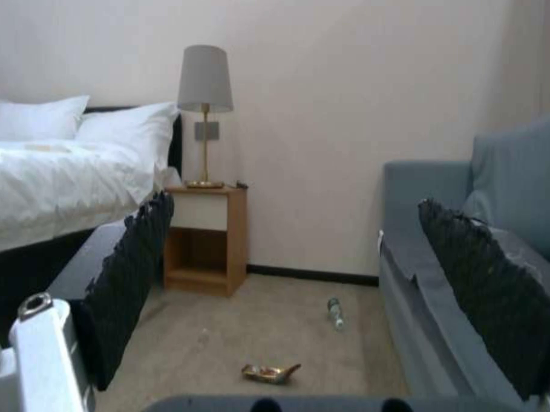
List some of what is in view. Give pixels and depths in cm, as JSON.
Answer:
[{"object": "wrapper", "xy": [270, 372], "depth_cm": 99.8}]

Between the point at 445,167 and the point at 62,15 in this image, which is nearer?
the point at 445,167

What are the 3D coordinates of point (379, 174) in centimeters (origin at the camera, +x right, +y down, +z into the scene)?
(62.4, -14.4, 177.9)

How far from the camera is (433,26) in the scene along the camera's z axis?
165.3 centimetres

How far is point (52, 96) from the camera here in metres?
2.179

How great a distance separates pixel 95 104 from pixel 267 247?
4.901ft

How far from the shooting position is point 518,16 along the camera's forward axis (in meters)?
1.564

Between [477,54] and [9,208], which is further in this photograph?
[477,54]

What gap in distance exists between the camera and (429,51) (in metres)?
1.669

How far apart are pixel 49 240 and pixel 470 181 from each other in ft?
6.158

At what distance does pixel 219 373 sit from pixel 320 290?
87.2cm

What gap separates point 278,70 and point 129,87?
3.553 ft

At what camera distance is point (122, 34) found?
6.709 feet

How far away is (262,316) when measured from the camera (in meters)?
1.407

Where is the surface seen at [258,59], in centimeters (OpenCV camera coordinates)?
(-11.0, -70.5, 187.7)

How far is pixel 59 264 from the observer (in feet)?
3.584

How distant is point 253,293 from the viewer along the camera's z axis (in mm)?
1656

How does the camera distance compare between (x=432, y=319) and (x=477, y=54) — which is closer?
(x=432, y=319)
